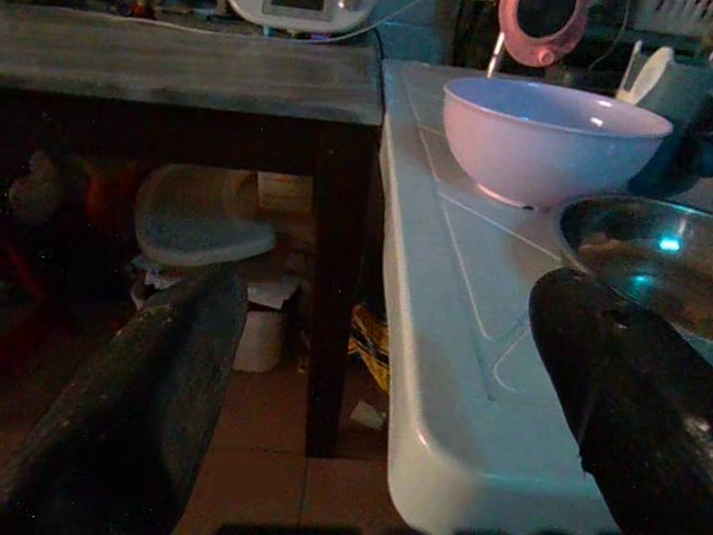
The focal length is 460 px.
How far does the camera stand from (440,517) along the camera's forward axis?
0.162 m

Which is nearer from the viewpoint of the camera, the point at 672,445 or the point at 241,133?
the point at 672,445

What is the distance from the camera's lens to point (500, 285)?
0.225 metres

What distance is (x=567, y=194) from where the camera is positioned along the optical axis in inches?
10.18

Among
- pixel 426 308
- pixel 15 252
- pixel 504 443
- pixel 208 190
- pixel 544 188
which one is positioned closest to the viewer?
pixel 504 443

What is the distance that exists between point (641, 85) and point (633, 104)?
1.3 cm

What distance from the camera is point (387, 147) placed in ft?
1.297

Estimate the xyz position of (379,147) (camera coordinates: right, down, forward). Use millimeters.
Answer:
(19, -125, 473)

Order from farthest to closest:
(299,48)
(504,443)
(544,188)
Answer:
1. (299,48)
2. (544,188)
3. (504,443)

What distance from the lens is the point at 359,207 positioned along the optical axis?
520 mm

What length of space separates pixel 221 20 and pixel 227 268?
797mm

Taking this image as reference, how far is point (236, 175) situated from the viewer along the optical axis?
1073 millimetres

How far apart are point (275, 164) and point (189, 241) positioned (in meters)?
0.470

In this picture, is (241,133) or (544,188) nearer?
(544,188)

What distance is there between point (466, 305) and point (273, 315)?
0.706 meters

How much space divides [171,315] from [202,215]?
3.046 ft

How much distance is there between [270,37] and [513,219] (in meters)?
0.568

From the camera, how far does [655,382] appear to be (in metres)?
0.065

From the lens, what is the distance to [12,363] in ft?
2.926

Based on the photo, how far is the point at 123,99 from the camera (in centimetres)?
43.3

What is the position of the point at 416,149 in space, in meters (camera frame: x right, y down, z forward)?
(0.045, -0.097, 0.373)

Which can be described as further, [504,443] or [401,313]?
[401,313]

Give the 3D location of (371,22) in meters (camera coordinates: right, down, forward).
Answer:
(0.017, -0.400, 0.738)
